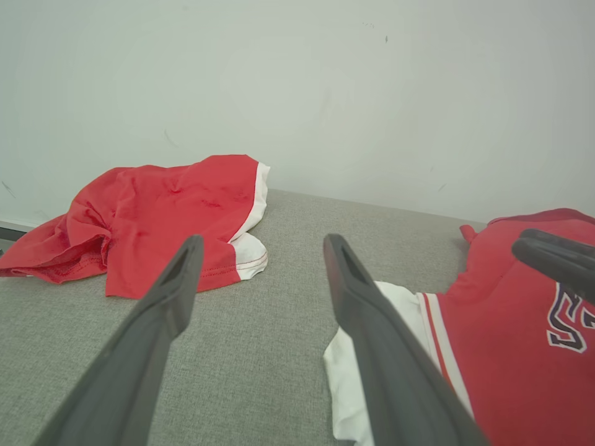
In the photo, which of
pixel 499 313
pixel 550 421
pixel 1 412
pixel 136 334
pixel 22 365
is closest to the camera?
pixel 136 334

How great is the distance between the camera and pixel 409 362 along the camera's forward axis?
0.064 metres

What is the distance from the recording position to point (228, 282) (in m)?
0.263

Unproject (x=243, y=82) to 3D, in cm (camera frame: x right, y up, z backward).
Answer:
(-10.2, 26.6, -56.3)

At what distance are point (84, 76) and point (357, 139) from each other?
56.0 cm

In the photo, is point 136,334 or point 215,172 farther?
point 215,172

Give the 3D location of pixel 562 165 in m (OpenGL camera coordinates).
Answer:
(0.499, 0.109, -0.610)

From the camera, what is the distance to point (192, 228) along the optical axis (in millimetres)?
326

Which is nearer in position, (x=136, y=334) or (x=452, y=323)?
(x=136, y=334)

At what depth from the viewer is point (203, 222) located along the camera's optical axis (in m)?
0.340

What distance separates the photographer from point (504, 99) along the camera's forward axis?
568 mm

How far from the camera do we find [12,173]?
2.115ft

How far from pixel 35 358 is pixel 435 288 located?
13.35 inches

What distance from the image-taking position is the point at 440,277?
0.319m

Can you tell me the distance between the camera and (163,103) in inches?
22.77

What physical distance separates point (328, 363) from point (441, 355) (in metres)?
0.085

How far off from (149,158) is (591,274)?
2.236ft
